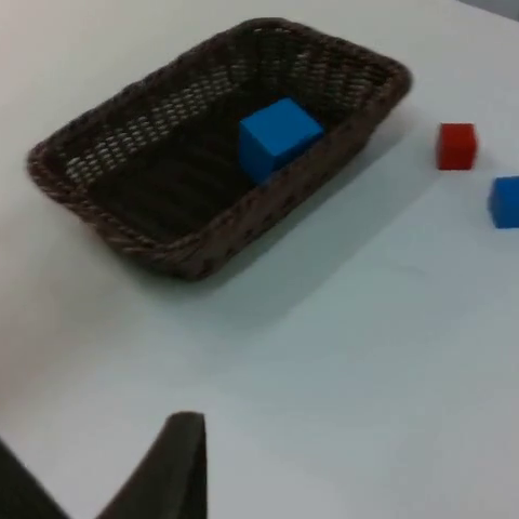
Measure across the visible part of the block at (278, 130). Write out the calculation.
Actual span: about 7.1 cm
Endpoints: (238, 162), (305, 110)
Span in pixels = sqrt((305 - 238)^2 + (162 - 110)^2) = 85 px
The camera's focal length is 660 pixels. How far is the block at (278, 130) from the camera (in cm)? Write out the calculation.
Distance from the camera = focal length * actual span / span in pixels = 660 * 7.1 / 85 = 55.1 cm
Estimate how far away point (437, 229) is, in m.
0.532
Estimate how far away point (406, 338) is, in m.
0.464
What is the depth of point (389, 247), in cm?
52.2
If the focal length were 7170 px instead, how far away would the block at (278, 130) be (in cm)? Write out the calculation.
Distance from the camera = focal length * actual span / span in pixels = 7170 * 7.1 / 85 = 598.9 cm
